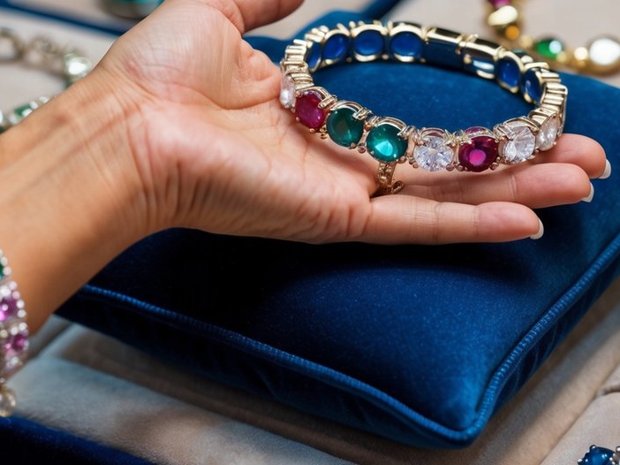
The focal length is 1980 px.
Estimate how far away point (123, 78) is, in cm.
50.5
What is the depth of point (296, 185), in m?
0.490
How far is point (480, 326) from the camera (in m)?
0.491
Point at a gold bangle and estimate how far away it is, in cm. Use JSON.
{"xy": [601, 46], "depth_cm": 64.1}
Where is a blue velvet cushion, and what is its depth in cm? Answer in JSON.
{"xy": [409, 297], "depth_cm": 49.5}
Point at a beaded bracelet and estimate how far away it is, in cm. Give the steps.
Position in the image: (405, 135)
Endpoints: (283, 77), (564, 120)
Apparent size = √((564 - 283)² + (120 - 77)²) = 284 px
Physical size ≈ 7.3 cm
Depth = focal length · physical size / apparent size = 1980 · 7.3 / 284 = 50.9 cm
